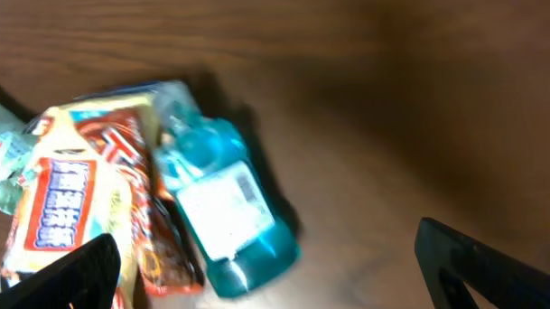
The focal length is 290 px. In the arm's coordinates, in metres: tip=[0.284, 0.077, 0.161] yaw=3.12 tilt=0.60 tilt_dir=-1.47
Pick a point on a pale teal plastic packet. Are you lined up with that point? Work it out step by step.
Pale teal plastic packet: pixel (3, 145)
Where the gripper would land if lowered straight down: (274, 219)
Offset right in the picture ≈ -0.240 m
Offset up in the picture ≈ 0.060 m
Picture right, in the arm's axes = (cos(yaw), sin(yaw)) = (cos(3.12), sin(3.12)) = (-1.000, 0.022)
Picture up, in the arm's axes = (-sin(yaw), cos(yaw)) = (-0.022, -1.000)
Move = offset right * picture right + offset up * picture up = -0.240 * (-1.000, 0.022) + 0.060 * (-0.022, -1.000) = (0.239, -0.065) m
Target = tip + move = (0.284, 0.077) + (0.239, -0.065) = (0.523, 0.012) m
Distance to move = sqrt(0.239^2 + (-0.065)^2) = 0.248 m
Lined up (within 0.02 m)? 0.248 >= 0.02, so no
